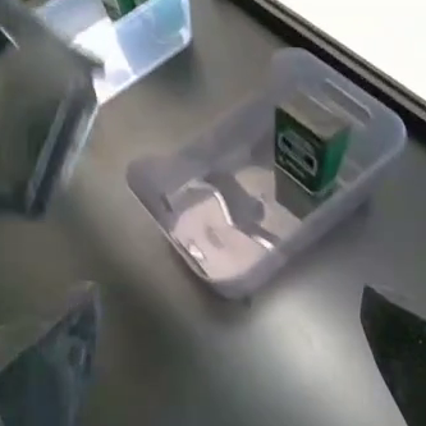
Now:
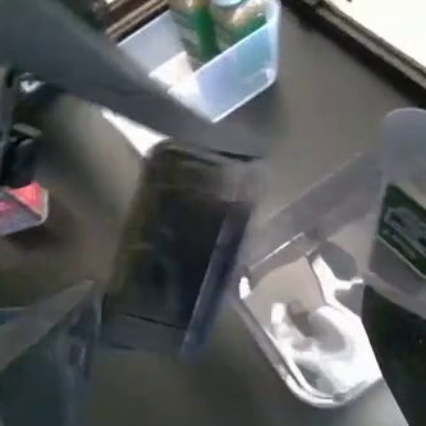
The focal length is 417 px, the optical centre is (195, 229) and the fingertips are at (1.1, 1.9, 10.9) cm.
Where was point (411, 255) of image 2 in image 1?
[300, 175]
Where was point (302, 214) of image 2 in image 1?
[212, 151]
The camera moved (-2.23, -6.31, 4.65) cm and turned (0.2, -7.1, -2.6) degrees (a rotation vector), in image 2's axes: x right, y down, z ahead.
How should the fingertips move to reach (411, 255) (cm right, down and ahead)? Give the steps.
In image 1: (300, 175)
Lens distortion: small
With the camera's turn undone = (300, 175) rotated by (-0.2, 7.1, 2.6) degrees = (359, 181)
Parallax in y = 181 - 255 = -74 px
Pixels from centre = 181 - 229 = -48 px
Depth = (focal length * move down - pixels from centre * move ahead) / parallax = (417 * (-6.31) - (-48) * 4.65) / (-74) = (-2631.27 - (-223.2)) / (-74) = -2408.07 / (-74) = 32.5 cm
Right of the camera = (x - centre x) * depth / focal length = (411 - 195) * 32.5 / 417 = 16.8 cm
Down from the camera = (y - centre y) * depth / focal length = (255 - 229) * 32.5 / 417 = 2.0 cm
From the fingertips = (right, down, depth) - fingertips = (16.8, 2.0, 32.5) - (1.1, 1.9, 10.9) = (15.7, 0.1, 21.6) cm
Would the fingertips close on that exact spot? no
